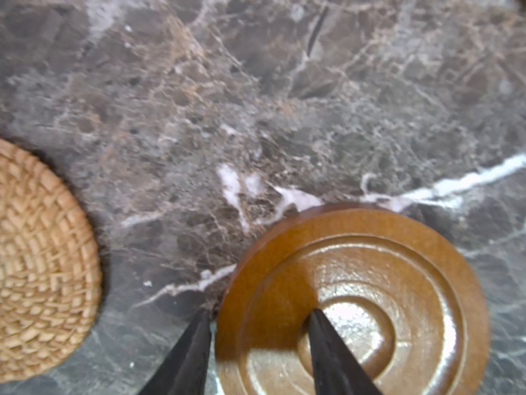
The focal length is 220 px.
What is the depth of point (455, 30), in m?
0.081
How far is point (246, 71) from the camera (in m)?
0.085
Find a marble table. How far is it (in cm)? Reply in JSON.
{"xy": [292, 97], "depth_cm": 8.6}
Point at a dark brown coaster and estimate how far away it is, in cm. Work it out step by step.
Location: (397, 278)
Opposite edges: (224, 300), (485, 300)
Size in pixels = 485 - 224 = 261 px
Real size ≈ 9.9 cm
Depth = focal length · real size / size in pixels = 220 · 9.9 / 261 = 8.3 cm
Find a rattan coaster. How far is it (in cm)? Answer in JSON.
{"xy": [15, 253], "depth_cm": 9.4}
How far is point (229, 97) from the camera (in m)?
0.087
